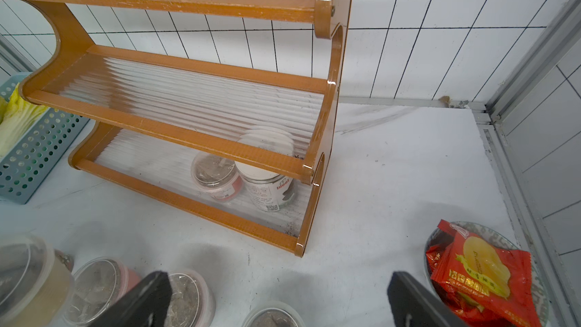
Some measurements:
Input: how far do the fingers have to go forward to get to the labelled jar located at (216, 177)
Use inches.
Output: Looks like 9.1 in.
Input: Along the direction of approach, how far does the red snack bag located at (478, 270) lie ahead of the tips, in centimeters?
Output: 11.2 cm from the fingertips.
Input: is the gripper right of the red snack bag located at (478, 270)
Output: no
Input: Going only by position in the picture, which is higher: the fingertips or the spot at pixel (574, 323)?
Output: In the picture, the fingertips appear higher than the spot at pixel (574, 323).
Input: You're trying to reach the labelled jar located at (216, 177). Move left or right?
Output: Looks like left.
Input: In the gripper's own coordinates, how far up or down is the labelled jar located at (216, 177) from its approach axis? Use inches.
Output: In the end effector's frame, the vertical correction needed to align with the labelled jar located at (216, 177) is 3.9 in down.
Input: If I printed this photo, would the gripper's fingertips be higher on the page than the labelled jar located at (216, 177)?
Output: No.
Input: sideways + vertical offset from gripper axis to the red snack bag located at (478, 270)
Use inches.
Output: It's 8.6 in to the right and 5.2 in down.
